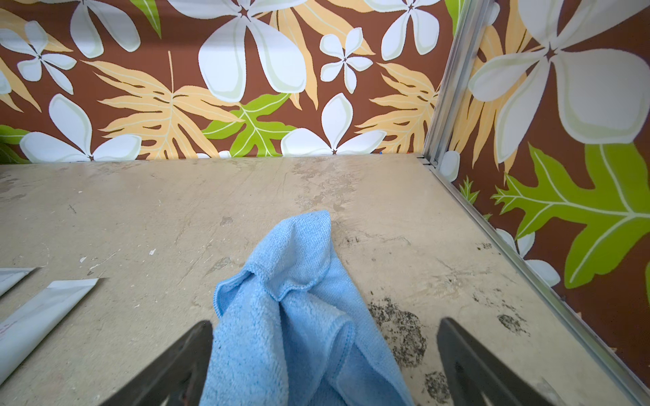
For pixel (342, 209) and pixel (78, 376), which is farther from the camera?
pixel (342, 209)
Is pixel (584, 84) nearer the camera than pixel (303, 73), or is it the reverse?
pixel (584, 84)
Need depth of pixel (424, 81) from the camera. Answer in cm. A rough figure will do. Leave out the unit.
45
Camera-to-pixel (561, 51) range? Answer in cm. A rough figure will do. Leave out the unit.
27
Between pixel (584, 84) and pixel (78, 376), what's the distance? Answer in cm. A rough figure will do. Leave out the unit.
54
